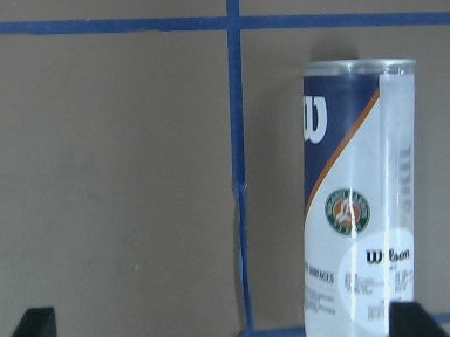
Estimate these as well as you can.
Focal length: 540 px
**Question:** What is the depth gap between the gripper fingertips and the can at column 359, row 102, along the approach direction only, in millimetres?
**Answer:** 194mm

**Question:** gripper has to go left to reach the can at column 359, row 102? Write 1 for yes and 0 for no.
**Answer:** 0

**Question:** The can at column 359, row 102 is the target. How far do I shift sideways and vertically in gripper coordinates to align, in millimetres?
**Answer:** right by 101mm and up by 50mm

